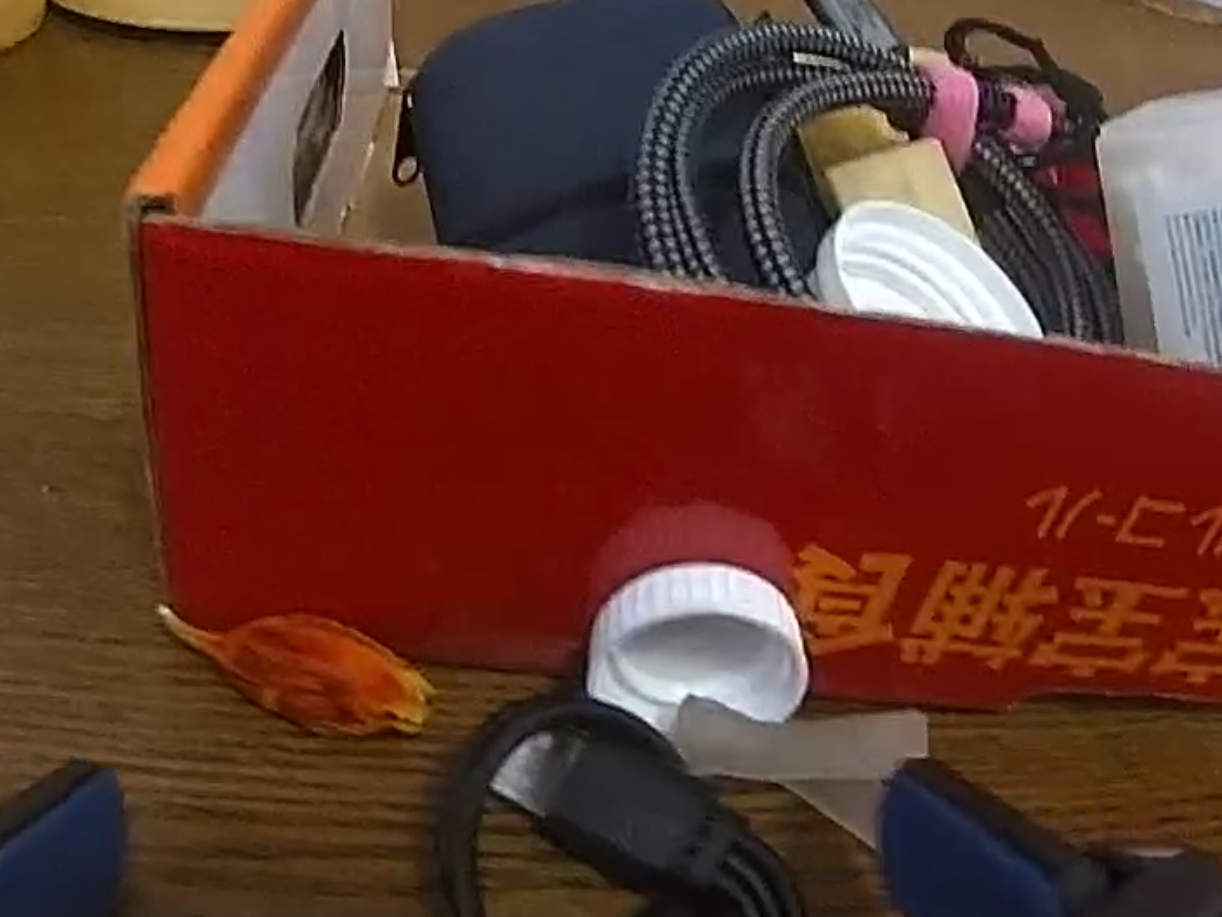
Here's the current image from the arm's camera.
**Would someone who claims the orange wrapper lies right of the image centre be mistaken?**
yes

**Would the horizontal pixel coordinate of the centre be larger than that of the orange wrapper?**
yes

